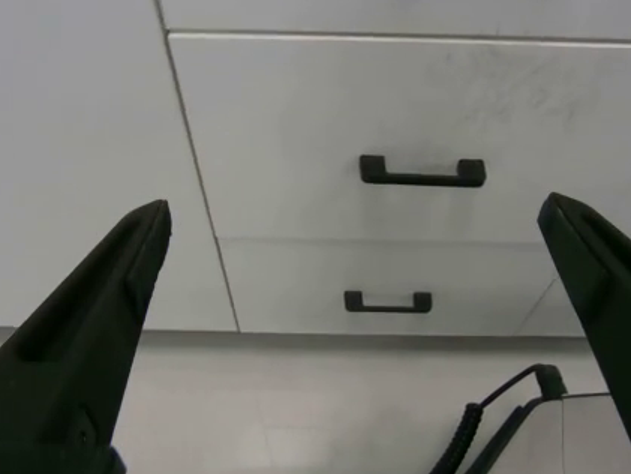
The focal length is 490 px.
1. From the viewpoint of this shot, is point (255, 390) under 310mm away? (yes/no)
No.
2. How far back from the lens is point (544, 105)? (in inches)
13.9in.
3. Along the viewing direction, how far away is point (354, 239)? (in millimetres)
479mm.
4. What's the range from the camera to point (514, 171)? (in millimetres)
403mm.
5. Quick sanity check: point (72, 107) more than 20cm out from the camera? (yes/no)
Yes.
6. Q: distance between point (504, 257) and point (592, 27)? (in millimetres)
235mm.
